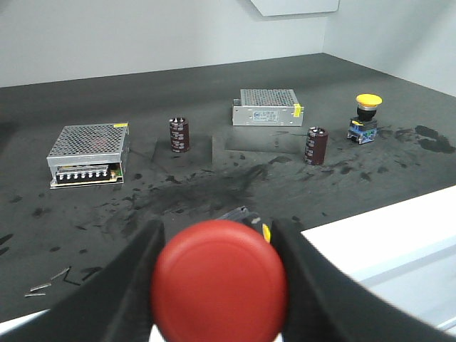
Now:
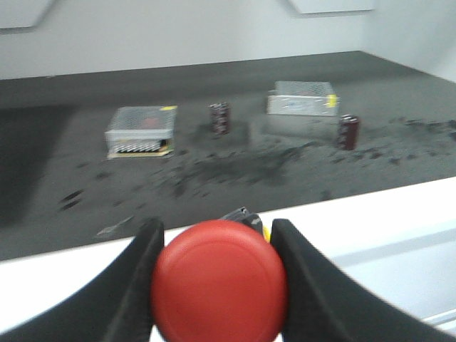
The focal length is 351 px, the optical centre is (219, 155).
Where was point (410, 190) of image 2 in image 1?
[385, 213]
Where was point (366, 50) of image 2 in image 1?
[330, 53]
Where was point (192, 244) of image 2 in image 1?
moved
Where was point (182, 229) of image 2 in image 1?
hidden
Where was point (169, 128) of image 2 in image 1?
[121, 149]
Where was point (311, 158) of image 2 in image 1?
[279, 177]
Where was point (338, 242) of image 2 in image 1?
hidden
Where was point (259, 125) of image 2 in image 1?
[222, 140]
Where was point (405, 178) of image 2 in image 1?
[378, 196]
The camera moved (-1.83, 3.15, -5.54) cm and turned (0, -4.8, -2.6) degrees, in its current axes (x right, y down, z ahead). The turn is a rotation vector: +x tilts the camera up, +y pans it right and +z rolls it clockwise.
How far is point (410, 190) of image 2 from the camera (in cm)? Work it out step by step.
In image 1: (385, 213)
Lens distortion: small
With the camera's turn undone = (385, 213) rotated by (0, 4.8, 2.6) degrees = (420, 224)
Parallax in y = 224 - 190 = 34 px
Pixels from centre = 224 - 155 = 69 px
Depth = (focal length · move down - pixels from centre · move ahead) / parallax = (351 · 3.15 - 69 · (-5.54)) / 34 = (1105.65 - (-382.26)) / 34 = 1487.91 / 34 = 43.8 cm
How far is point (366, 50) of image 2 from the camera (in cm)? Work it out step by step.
In image 1: (330, 53)
Lens distortion: small
With the camera's turn undone = (330, 53) rotated by (0, 4.8, 2.6) degrees = (368, 56)
Parallax in y = 56 - 50 = 6 px, too small to triangulate
Depth ≈ 117.3 cm
